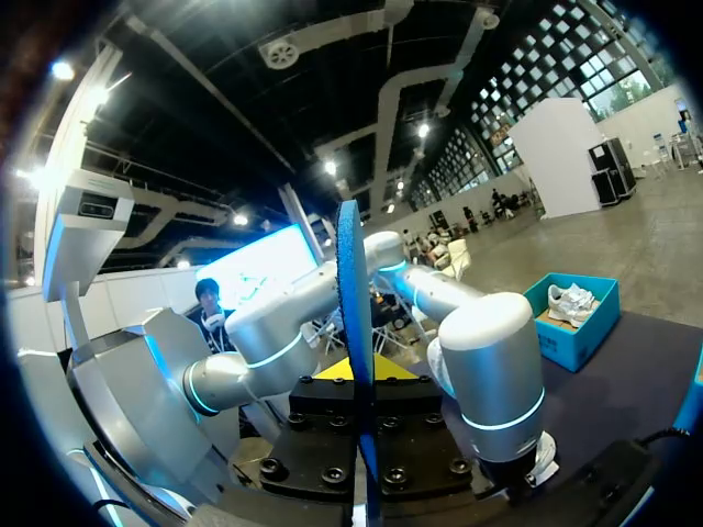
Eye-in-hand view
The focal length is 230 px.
If I'm looking through this camera, how far away is the surface at (x=412, y=180) (meters)? Leave out the unit.
7.26
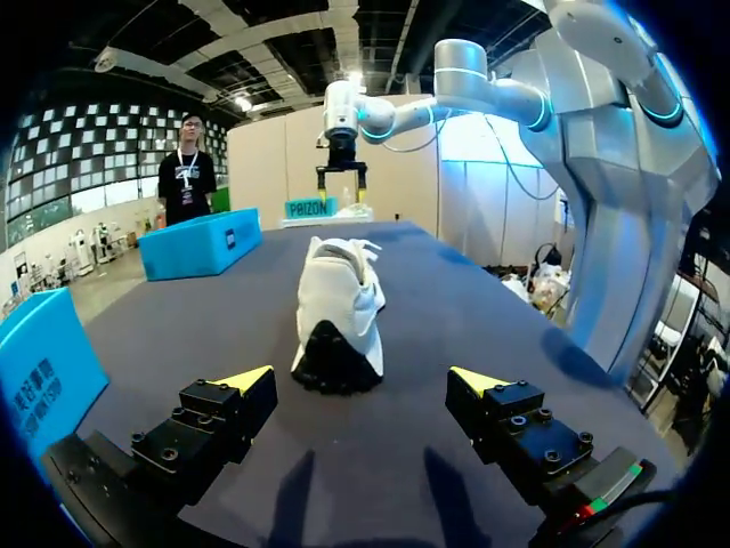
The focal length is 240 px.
If I'm looking through this camera, how far away is the surface at (x=444, y=201) (meters)? Leave out the unit.
2.16
